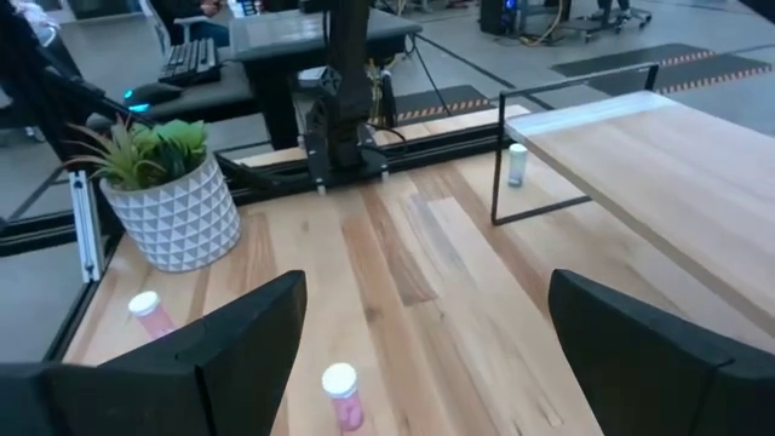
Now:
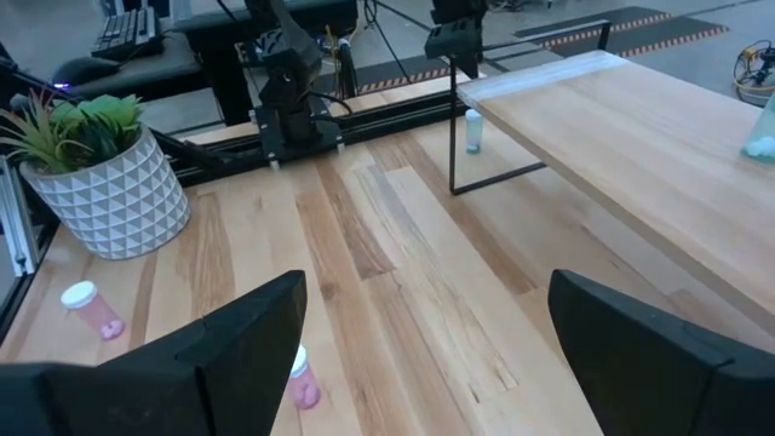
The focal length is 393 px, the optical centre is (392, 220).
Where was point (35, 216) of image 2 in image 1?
[104, 227]
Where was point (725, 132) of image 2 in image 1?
out of view
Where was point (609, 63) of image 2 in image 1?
[656, 103]
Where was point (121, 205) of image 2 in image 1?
[183, 221]
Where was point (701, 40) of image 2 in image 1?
[748, 78]
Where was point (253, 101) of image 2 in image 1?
[299, 127]
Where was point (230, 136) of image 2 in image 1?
[280, 160]
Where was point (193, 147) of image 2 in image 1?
[247, 169]
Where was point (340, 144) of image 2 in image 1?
[385, 172]
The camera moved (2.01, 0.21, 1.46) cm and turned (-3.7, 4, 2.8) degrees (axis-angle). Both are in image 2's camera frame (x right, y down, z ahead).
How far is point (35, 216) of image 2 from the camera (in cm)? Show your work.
Same point in image 1: (104, 227)
Lens distortion: small
Corrected for the turn = (104, 227) rotated by (3.7, -4, -2.8) degrees = (60, 217)
Parallax in x = 60 − 35 = 25 px
Pixels from centre = 60 − 392 = -332 px
Depth = (focal length × move right − pixels from centre × move ahead) / parallax = (393 × 2.01 − (-332) × 1.46) / 25 = (789.93 − (-484.72)) / 25 = 1274.65 / 25 = 51.0 cm
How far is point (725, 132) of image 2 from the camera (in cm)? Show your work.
Same point in image 1: out of view, so can't triangulate
Depth ≈ 30.7 cm
